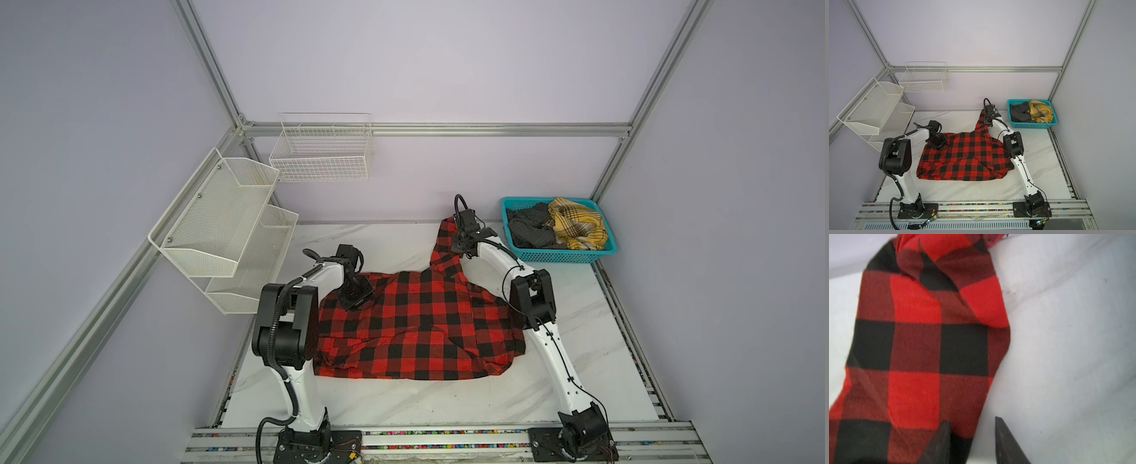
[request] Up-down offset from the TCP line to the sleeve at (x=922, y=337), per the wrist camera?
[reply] Up 4.7 centimetres.
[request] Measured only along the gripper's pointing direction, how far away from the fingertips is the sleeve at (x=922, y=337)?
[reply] Roughly 3.9 centimetres.
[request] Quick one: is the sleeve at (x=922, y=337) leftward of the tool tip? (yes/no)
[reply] Yes.
